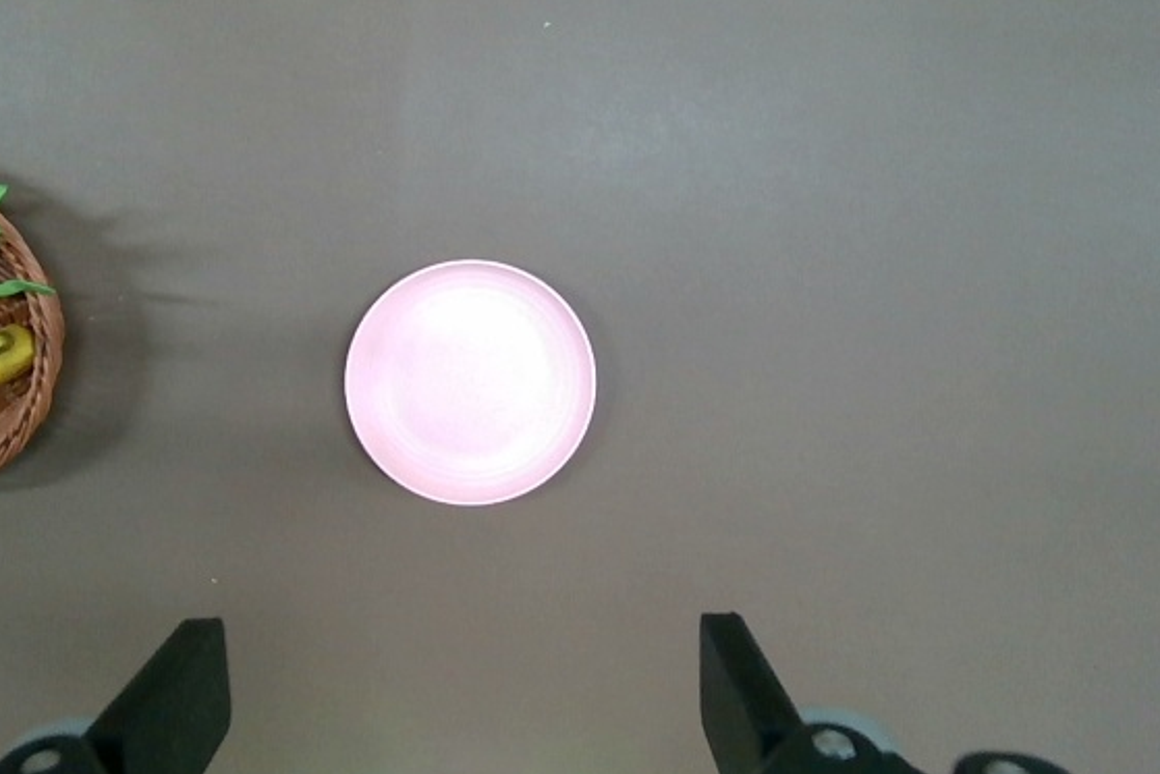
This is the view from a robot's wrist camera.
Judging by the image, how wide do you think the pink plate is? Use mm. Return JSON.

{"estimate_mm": 196}

